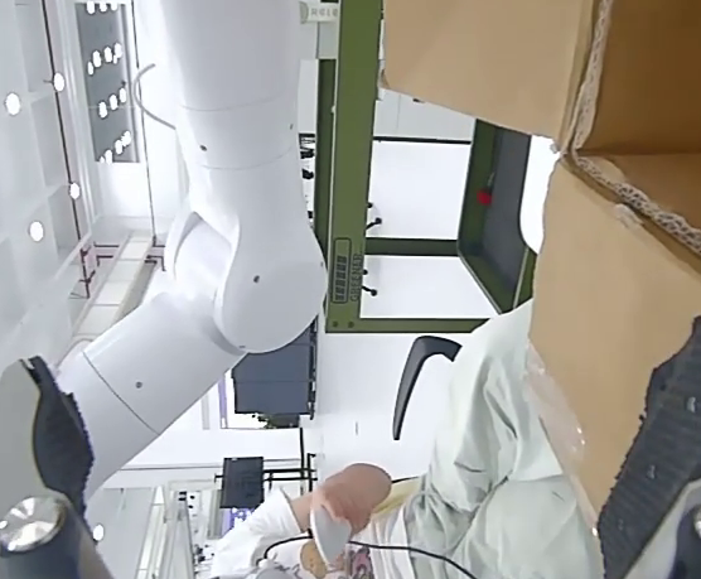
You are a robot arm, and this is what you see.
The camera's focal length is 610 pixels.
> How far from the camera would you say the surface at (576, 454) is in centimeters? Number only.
22.5
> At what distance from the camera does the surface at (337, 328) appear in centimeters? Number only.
95.6
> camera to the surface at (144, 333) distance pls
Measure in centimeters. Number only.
42.8
